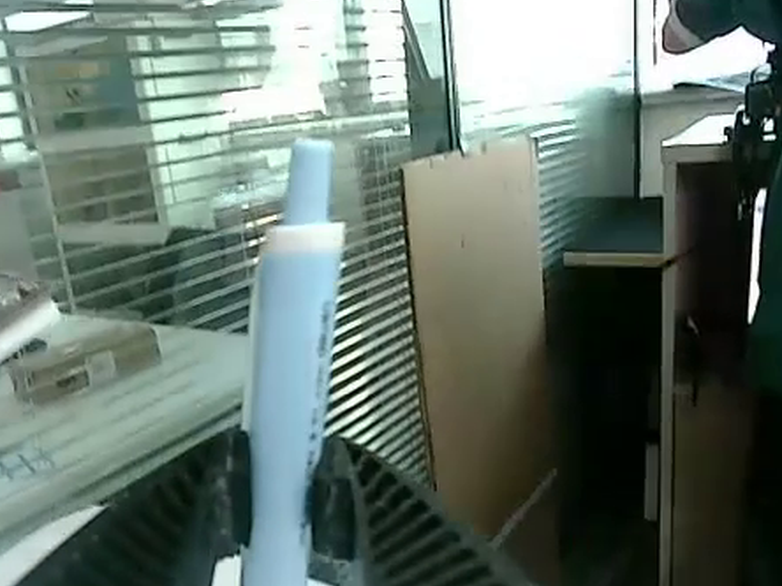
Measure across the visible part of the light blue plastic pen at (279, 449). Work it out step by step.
Physical span ~ 1.1 cm
Edge pixels: (251, 447), (319, 454)
Span in pixels = sqrt((319 - 251)**2 + (454 - 447)**2) = 68 px
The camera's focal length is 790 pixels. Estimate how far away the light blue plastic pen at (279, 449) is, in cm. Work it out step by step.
Depth = focal length * physical span / span in pixels = 790 * 1.1 / 68 = 12.8 cm
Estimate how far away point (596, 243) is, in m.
1.640
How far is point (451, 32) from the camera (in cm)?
120.0
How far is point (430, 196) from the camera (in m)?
1.195
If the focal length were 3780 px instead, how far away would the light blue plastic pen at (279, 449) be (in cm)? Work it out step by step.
Depth = focal length * physical span / span in pixels = 3780 * 1.1 / 68 = 61.1 cm
